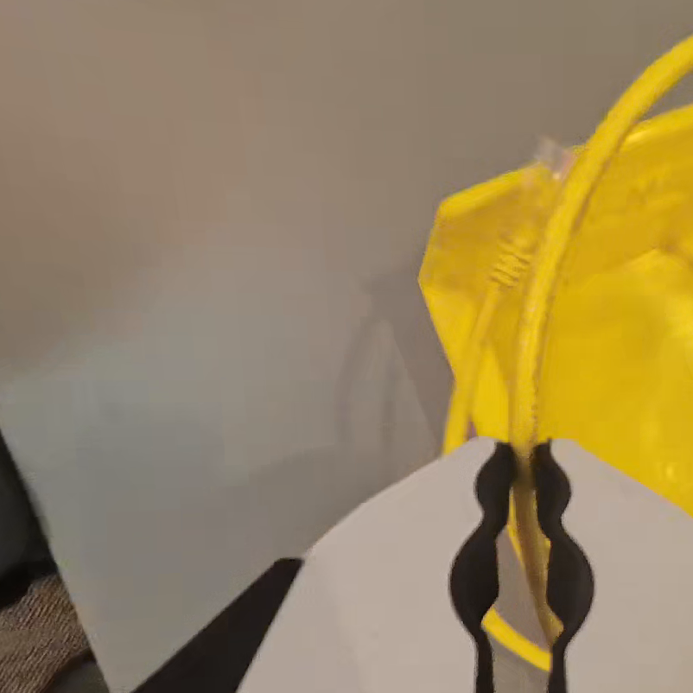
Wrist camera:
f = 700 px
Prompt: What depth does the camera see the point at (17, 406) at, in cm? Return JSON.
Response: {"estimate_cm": 33.1}

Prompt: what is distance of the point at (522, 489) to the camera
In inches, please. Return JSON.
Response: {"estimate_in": 5.2}

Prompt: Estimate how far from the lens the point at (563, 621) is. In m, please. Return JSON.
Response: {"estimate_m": 0.091}

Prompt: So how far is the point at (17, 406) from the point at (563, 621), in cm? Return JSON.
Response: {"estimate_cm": 28.7}

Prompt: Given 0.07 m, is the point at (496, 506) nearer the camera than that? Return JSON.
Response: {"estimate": false}

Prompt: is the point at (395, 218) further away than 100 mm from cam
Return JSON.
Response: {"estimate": true}

